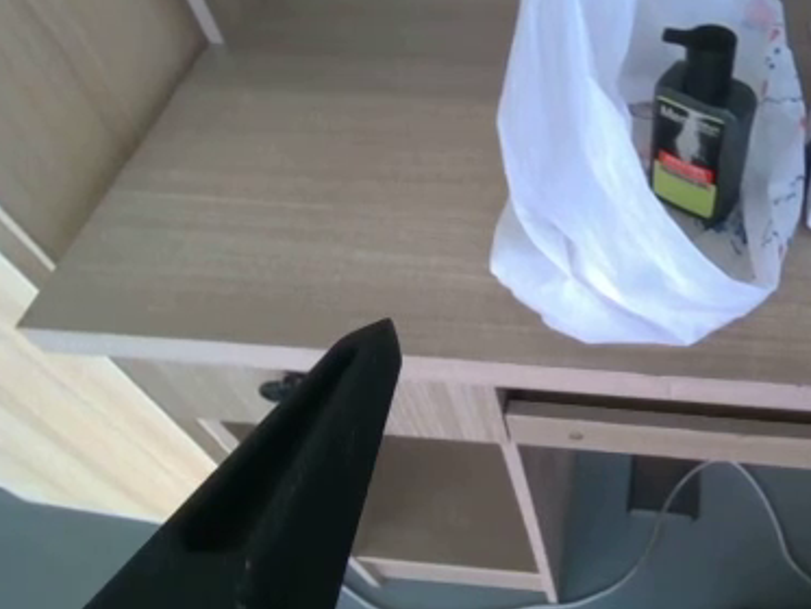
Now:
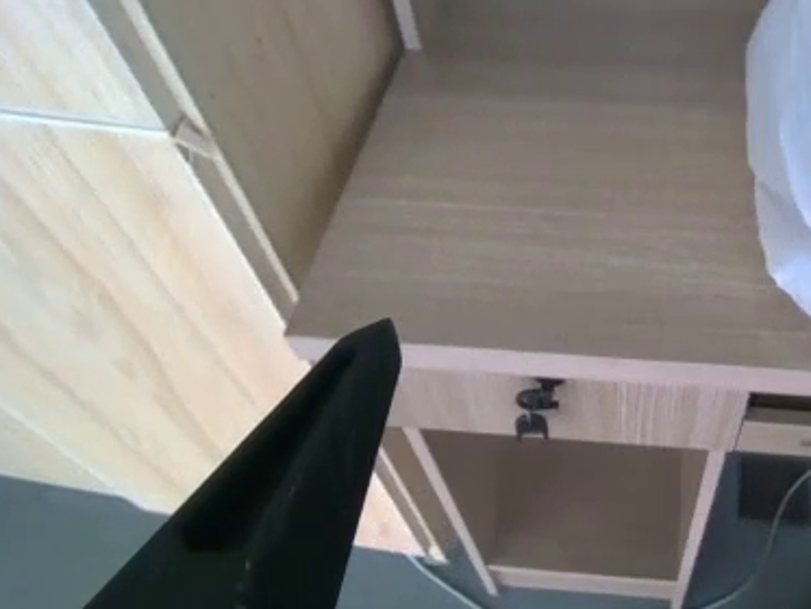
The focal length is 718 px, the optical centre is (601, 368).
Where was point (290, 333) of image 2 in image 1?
[22, 325]
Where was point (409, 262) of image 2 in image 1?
[157, 255]
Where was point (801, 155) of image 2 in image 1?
[514, 149]
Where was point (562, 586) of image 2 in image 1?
[438, 578]
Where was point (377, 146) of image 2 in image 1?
[156, 141]
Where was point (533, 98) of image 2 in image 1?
[323, 93]
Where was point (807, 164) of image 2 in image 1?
[519, 157]
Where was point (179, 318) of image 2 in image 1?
out of view
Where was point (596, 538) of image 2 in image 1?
[468, 530]
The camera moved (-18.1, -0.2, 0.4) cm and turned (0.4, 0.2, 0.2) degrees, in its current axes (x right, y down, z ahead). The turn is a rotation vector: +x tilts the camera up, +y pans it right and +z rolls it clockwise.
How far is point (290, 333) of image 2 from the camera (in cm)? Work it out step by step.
Same point in image 1: (22, 325)
Lens distortion: small
Without the rotation = (22, 325) rotated by (-0.4, -0.2, -0.2) degrees = (18, 332)
Parallax in x = 18 - 290 = -272 px
Pixels from centre = 18 - 601 = -583 px
Depth = (focal length * move right - pixels from centre * move ahead) / parallax = (718 * (-18.1) - (-583) * 0.4) / (-272) = (-12995.8 - (-233.2)) / (-272) = -12762.6 / (-272) = 46.9 cm
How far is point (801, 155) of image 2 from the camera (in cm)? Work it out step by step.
Same point in image 1: (514, 149)
Lens distortion: small
Without the rotation = (514, 149) rotated by (-0.4, -0.2, -0.2) degrees = (511, 155)
Parallax in x = 511 - 801 = -290 px
Pixels from centre = 511 - 601 = -90 px
Depth = (focal length * move right - pixels from centre * move ahead) / parallax = (718 * (-18.1) - (-90) * 0.4) / (-290) = (-12995.8 - (-36)) / (-290) = -12959.8 / (-290) = 44.7 cm
